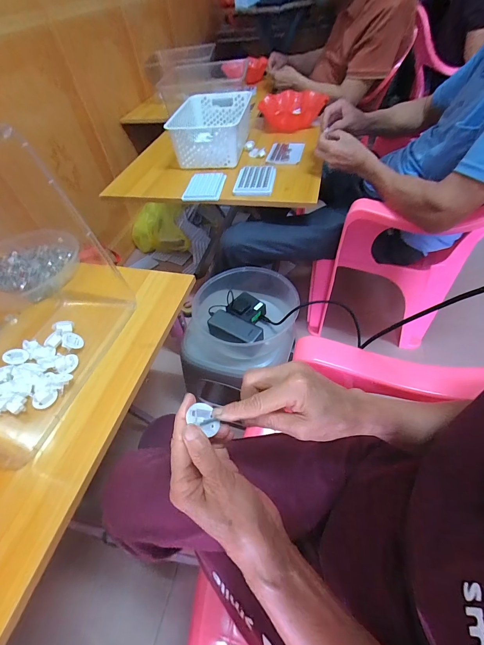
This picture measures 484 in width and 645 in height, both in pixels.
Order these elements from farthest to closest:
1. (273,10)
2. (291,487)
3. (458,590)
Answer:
(273,10)
(291,487)
(458,590)

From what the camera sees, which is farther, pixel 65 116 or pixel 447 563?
pixel 65 116

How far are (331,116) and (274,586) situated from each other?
3.073 feet

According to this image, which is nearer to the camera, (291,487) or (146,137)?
(291,487)

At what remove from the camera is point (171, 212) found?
4.771 ft

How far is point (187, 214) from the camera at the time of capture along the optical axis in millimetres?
1504

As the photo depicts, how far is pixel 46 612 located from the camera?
0.708 m

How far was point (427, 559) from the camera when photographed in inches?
8.68

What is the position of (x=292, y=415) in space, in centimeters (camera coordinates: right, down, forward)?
(4.6, 8.4, 27.2)

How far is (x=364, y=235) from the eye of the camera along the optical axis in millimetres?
734

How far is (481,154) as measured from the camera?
1.715 ft

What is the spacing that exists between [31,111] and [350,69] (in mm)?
1114

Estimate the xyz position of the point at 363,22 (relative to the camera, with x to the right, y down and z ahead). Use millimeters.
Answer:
(424, -1052, 1047)

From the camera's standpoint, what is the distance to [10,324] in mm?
549

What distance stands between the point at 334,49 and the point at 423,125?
693 mm

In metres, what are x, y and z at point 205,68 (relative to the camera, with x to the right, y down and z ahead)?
(-0.162, -1.128, 1.324)

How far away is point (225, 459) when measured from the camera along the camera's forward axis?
0.933 feet

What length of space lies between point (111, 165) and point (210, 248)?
21.99 inches

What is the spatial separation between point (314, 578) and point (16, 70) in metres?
1.379

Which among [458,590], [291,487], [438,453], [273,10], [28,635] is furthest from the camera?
[273,10]

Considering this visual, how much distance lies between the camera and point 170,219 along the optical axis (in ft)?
4.859

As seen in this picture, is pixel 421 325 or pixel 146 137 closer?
pixel 421 325

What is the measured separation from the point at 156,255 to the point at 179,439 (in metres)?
1.320
